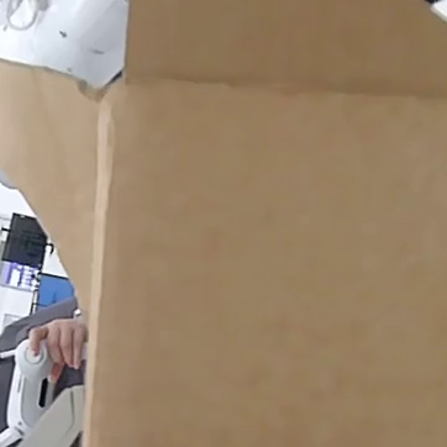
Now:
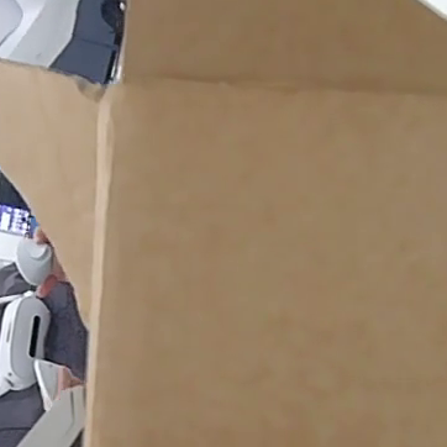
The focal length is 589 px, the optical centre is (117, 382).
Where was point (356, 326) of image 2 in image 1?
moved
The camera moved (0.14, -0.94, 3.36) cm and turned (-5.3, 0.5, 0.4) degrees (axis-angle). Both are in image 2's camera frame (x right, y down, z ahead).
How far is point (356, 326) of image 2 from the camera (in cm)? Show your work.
In image 1: it moved, so can't triangulate
Depth by eye ≈ 7.0 cm
